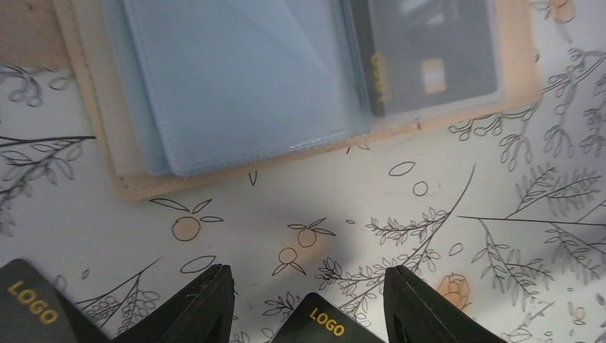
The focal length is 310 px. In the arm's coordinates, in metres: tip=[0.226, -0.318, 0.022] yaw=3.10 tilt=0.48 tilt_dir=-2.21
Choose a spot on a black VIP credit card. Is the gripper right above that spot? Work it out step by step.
Black VIP credit card: at (316, 324)
Where the gripper would land: (299, 267)
Offset right in the picture ~ 0.006 m
Offset up in the picture ~ -0.022 m
Picture right, in the arm's axes = (cos(yaw), sin(yaw)) = (cos(3.10), sin(3.10)) = (-0.999, 0.042)
Picture up, in the arm's axes = (-sin(yaw), cos(yaw)) = (-0.042, -0.999)
Move = offset right * picture right + offset up * picture up = 0.006 * (-0.999, 0.042) + (-0.022) * (-0.042, -0.999) = (-0.005, 0.022) m
Target = tip + move = (0.226, -0.318) + (-0.005, 0.022) = (0.221, -0.296) m
Distance to move = sqrt((-0.005)**2 + 0.022**2) = 0.023 m
Lined up (within 0.02 m)? 0.023 >= 0.02, so no
